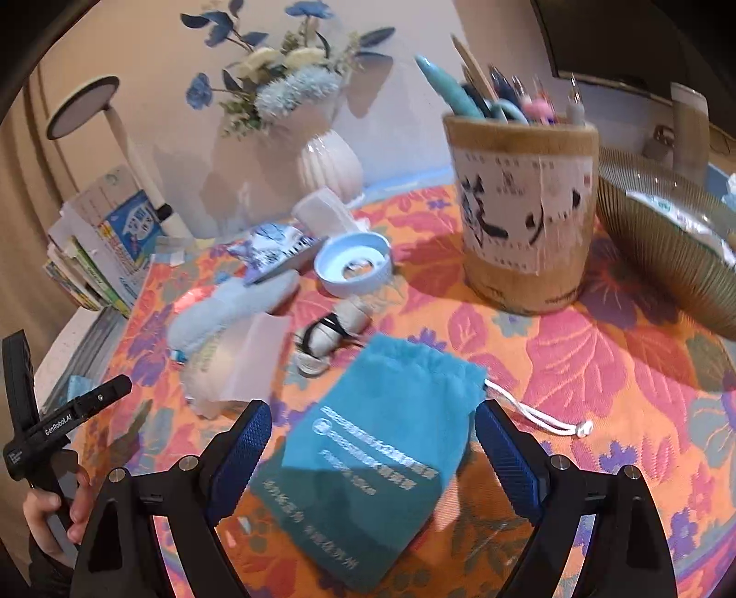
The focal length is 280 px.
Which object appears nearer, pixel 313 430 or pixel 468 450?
pixel 468 450

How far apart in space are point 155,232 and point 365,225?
50.7cm

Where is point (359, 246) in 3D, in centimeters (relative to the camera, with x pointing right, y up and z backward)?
(-1.1, 7.6, -26.6)

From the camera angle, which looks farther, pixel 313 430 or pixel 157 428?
pixel 157 428

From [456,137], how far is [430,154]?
348 mm

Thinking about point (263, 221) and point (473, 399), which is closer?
point (473, 399)

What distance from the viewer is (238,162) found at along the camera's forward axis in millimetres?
424

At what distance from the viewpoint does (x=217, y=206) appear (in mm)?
491

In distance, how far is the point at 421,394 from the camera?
13.8 centimetres

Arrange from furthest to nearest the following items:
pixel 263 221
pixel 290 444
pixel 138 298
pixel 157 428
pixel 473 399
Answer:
pixel 263 221
pixel 138 298
pixel 157 428
pixel 290 444
pixel 473 399

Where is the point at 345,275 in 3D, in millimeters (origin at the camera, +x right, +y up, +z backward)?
(-24, 46, -259)

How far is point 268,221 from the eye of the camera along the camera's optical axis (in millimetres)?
499

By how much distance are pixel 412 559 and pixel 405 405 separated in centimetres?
7.9

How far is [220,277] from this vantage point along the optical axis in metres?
0.363

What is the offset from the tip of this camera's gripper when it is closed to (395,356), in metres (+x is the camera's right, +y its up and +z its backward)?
(0.013, 0.019, -0.032)

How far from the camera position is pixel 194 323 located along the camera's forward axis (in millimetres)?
195

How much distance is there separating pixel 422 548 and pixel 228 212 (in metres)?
0.615

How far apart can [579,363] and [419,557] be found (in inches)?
5.34

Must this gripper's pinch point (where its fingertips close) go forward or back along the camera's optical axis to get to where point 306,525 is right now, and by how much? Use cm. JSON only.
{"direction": "back", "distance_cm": 1.8}

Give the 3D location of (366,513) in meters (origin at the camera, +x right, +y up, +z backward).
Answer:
(-0.002, -0.083, -0.106)

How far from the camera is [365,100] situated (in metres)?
0.347

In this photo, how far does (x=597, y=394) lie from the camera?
0.382 ft

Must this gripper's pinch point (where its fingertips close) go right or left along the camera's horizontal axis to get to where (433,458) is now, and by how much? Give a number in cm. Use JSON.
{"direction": "right", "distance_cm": 2.6}

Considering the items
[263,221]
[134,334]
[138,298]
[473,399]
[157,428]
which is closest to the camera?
[473,399]

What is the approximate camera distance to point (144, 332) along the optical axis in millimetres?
347

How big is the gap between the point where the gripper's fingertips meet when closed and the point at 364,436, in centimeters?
2.2

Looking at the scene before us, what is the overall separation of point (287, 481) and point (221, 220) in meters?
0.563
